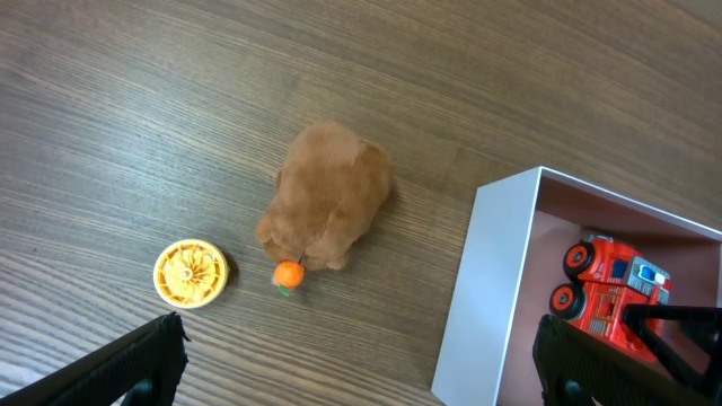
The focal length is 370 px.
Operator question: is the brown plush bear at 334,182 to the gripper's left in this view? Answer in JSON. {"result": true}
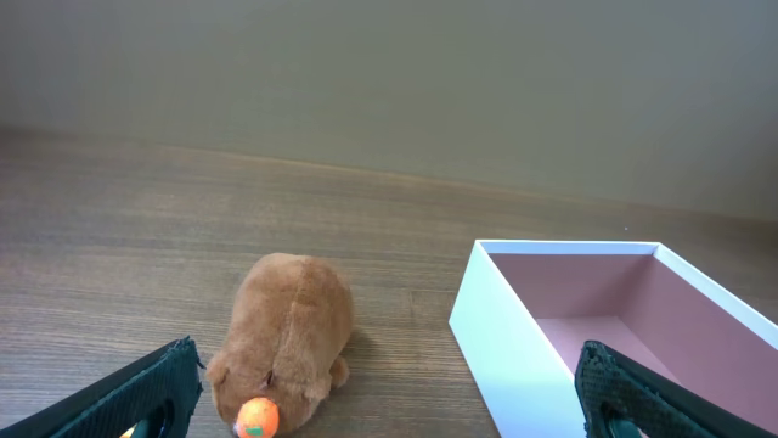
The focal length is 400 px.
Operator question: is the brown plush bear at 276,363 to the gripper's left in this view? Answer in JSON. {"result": true}
